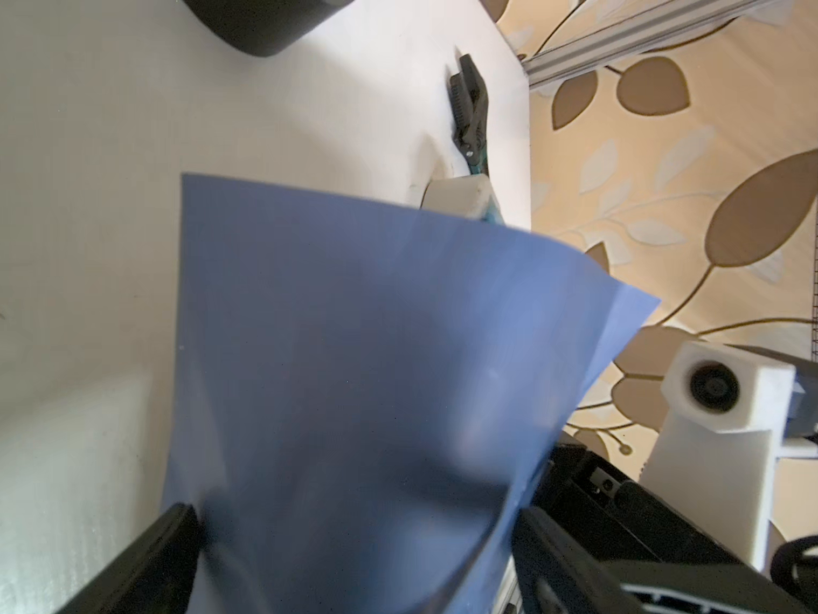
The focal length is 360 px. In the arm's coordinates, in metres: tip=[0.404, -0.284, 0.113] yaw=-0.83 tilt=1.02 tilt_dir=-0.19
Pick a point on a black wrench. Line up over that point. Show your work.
Black wrench: pixel (470, 107)
Spot straight below the gripper: (177, 464)
Offset right in the picture ≈ 0.254 m
Offset up in the picture ≈ 0.265 m
Picture right, in the arm's axes = (cos(yaw), sin(yaw)) = (cos(-0.83), sin(-0.83)) = (0.675, -0.738)
Picture up, in the arm's axes = (-sin(yaw), cos(yaw)) = (0.738, 0.675)
Move = offset right × picture right + offset up × picture up = 0.254 × (0.675, -0.738) + 0.265 × (0.738, 0.675) = (0.367, -0.009) m
New position = tip + move = (0.404, -0.284) + (0.367, -0.009) = (0.771, -0.293) m
Length of the move = √(0.367² + (-0.009)²) = 0.367 m
Lined up already (within 0.02 m)? 0.367 ≥ 0.02, so no
